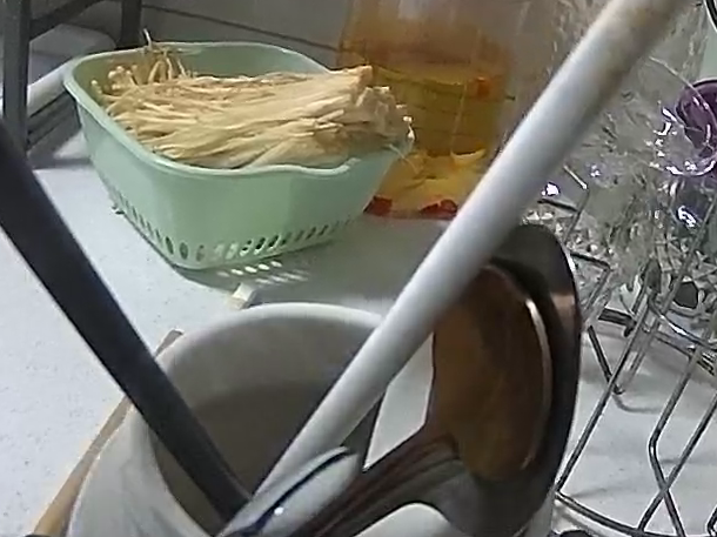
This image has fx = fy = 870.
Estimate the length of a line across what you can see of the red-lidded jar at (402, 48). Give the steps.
Real size ≈ 8.8 cm
Edge pixels: (342, 35), (510, 72)
Apparent size = √((510 - 342)² + (72 - 35)²) = 172 px
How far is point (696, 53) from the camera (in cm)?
36.8
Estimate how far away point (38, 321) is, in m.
0.335
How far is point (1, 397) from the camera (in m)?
0.297
